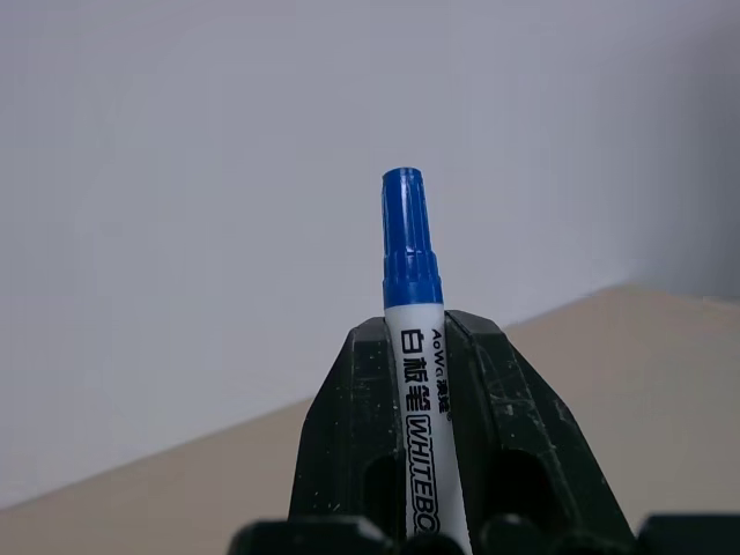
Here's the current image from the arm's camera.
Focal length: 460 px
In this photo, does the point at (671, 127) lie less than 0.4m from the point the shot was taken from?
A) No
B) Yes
A
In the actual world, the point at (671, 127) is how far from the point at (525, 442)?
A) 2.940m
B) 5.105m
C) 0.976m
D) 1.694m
C
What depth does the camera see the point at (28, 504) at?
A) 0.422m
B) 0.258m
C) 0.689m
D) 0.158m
A
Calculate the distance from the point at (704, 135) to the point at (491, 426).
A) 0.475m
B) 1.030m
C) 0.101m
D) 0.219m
B
